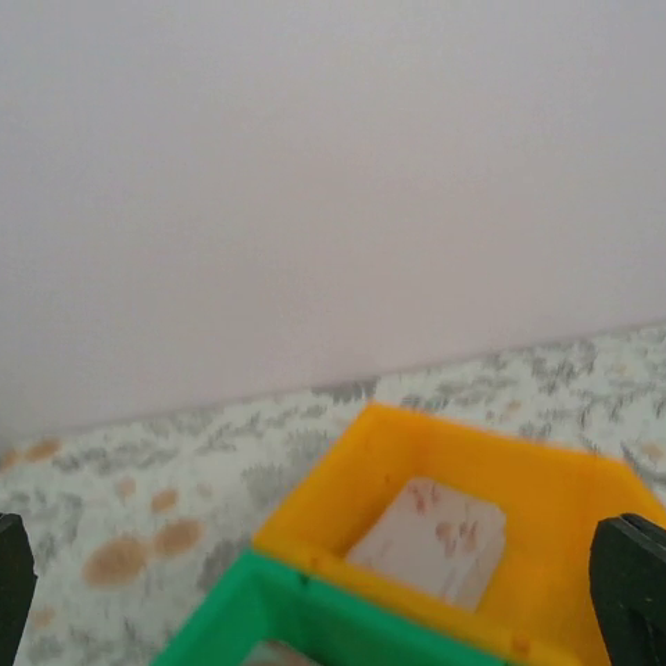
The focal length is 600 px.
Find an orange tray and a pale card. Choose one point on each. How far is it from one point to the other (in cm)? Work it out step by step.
Orange tray: at (541, 487), depth ~ 30.8 cm
Pale card: at (437, 539), depth ~ 31.1 cm
Gap across the image ~ 6.0 cm
Depth gap = 31.1 - 30.8 = 0.3 cm
Straight-line distance = sqrt(gap across the image**2 + depth gap**2) = sqrt(6.0**2 + 0.3**2) = 6.0 cm
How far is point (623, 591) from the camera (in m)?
0.084
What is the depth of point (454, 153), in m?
0.434
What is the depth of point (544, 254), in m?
0.479
